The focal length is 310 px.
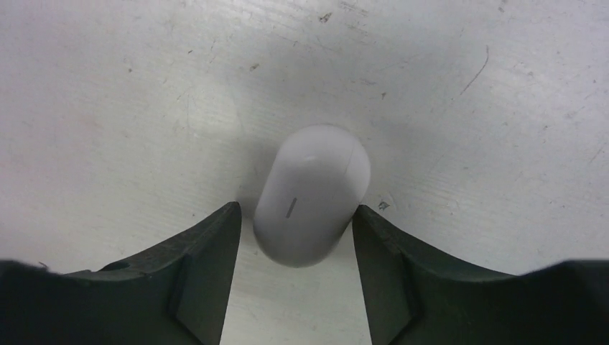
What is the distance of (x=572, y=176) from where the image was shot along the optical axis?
0.14 metres

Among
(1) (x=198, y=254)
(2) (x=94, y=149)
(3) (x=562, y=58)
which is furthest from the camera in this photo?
(2) (x=94, y=149)

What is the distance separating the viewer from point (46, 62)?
0.421ft

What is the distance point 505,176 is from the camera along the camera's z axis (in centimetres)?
14.2

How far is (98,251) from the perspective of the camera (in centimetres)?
16.5

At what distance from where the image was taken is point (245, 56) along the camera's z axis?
0.411 feet

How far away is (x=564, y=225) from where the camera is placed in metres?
0.15

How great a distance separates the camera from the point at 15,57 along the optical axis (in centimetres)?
12.8

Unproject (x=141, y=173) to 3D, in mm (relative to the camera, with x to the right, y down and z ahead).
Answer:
(-76, 1, 147)

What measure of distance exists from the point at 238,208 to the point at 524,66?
133 mm

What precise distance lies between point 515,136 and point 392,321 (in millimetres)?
101

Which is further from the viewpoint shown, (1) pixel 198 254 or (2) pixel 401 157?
(2) pixel 401 157

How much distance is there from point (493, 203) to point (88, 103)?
19.0 cm

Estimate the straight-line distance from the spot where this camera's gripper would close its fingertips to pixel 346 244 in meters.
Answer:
0.03

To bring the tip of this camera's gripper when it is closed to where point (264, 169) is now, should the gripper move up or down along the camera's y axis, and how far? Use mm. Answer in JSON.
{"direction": "up", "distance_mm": 19}

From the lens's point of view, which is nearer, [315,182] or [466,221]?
[315,182]

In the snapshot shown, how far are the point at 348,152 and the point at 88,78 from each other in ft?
0.37

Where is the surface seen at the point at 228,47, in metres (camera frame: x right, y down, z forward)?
(-0.029, -0.050, 0.124)

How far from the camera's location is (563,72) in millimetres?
124

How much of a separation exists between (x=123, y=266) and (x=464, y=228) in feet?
0.48

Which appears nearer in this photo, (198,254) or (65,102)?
(198,254)

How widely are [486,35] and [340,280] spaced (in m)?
0.13

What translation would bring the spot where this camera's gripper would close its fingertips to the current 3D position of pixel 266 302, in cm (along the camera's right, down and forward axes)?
(-1.7, 5.5, 2.6)

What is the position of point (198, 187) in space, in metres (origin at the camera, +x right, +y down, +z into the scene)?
(-0.049, 0.008, 0.149)

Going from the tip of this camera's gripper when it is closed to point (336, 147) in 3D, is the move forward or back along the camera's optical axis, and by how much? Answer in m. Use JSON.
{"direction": "back", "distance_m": 0.022}

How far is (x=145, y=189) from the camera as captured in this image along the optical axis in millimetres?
150

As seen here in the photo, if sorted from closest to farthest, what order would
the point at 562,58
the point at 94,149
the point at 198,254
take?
the point at 198,254
the point at 562,58
the point at 94,149
